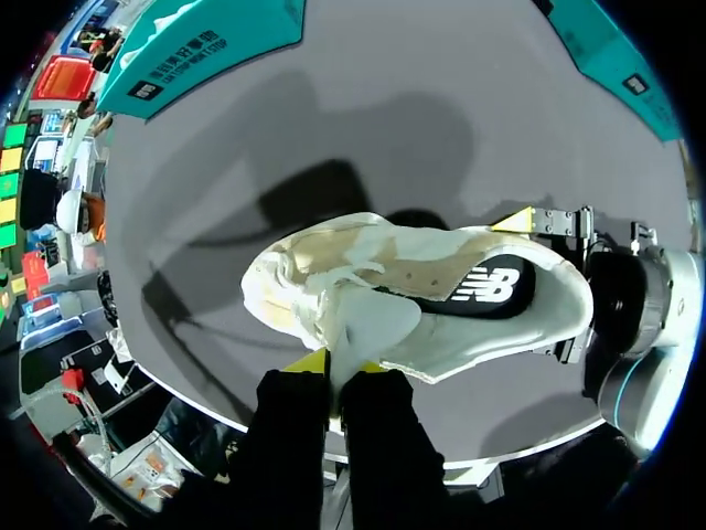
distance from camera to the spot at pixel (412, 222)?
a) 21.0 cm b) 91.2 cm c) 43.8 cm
a) 21.0 cm
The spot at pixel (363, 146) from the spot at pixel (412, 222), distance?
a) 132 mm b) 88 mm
b) 88 mm
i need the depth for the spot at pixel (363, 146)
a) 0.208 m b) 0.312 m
a) 0.208 m
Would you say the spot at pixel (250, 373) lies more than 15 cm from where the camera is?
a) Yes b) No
a) Yes
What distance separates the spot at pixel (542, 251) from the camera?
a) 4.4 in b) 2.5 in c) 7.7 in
a) 4.4 in
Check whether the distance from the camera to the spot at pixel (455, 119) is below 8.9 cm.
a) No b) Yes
a) No
